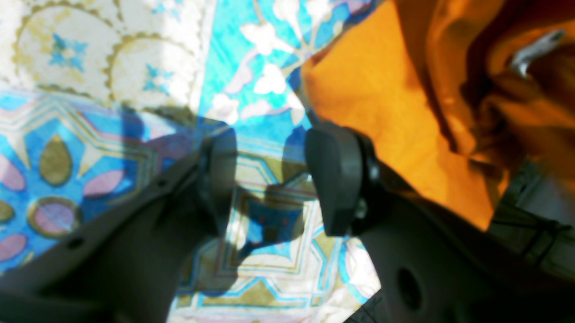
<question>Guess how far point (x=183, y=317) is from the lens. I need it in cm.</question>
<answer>13.1 cm</answer>
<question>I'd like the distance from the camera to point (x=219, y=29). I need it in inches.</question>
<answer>4.1 in</answer>
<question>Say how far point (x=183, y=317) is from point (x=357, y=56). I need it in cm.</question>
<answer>15.1 cm</answer>
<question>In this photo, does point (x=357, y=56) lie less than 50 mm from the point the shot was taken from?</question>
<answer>Nope</answer>
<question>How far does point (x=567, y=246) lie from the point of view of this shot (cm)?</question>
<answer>19.4 cm</answer>
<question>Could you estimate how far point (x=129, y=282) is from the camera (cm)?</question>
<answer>6.0 cm</answer>
